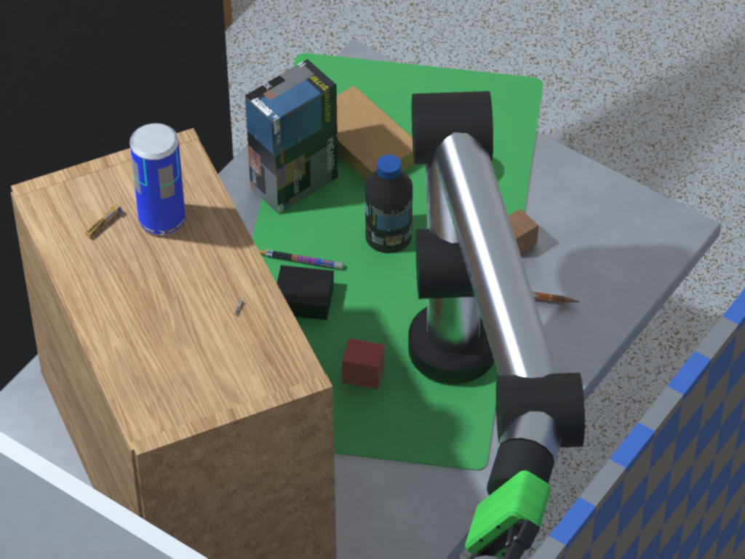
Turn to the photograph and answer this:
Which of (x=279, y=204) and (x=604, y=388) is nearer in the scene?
(x=279, y=204)

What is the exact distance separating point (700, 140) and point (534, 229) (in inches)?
51.08

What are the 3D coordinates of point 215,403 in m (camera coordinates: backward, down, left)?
(-2.658, 0.132, 0.166)

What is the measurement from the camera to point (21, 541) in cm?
275.5

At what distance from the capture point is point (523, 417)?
2762mm

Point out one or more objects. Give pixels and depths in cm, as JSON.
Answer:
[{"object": "bolt", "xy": [105, 219], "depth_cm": 281.1}]

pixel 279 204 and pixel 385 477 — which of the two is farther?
pixel 279 204

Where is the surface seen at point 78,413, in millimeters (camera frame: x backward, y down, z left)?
(-2911, 156, 342)

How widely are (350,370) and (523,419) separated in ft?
1.210

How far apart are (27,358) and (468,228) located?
0.970 meters

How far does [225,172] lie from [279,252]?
0.168 m

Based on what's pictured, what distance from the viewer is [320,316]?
10.345ft

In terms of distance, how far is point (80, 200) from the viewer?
2.842m

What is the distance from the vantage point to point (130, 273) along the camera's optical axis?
277.3 centimetres

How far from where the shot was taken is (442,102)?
9.675 feet

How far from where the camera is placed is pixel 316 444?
8.987 ft

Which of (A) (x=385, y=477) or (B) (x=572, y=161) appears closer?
(A) (x=385, y=477)

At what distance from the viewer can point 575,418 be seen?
276.8cm
